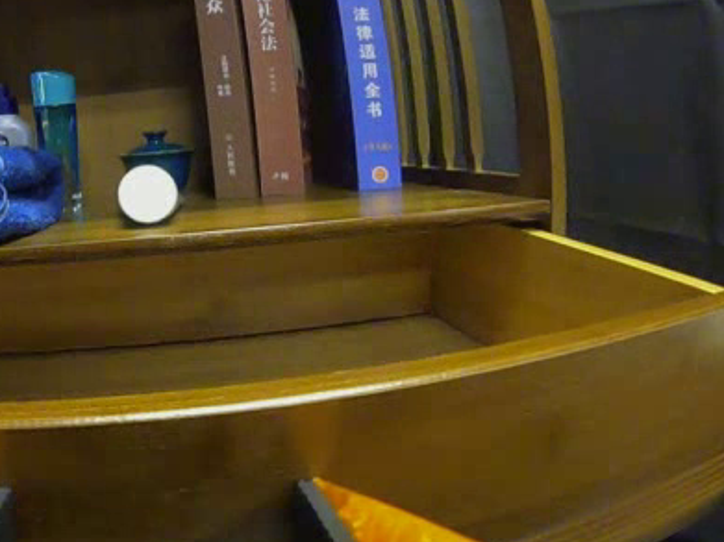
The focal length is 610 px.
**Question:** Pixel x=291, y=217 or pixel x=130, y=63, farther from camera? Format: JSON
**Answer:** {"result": "pixel x=130, y=63"}

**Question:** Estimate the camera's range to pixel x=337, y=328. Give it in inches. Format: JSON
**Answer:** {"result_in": 19.3}

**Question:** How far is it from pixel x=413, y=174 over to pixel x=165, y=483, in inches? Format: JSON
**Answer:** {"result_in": 19.2}

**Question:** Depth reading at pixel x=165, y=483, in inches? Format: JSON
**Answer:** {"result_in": 5.0}

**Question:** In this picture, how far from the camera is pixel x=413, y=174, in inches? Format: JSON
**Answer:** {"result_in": 22.8}

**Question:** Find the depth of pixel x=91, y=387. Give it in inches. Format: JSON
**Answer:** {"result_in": 14.0}

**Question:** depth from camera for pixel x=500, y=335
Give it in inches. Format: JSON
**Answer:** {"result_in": 16.9}

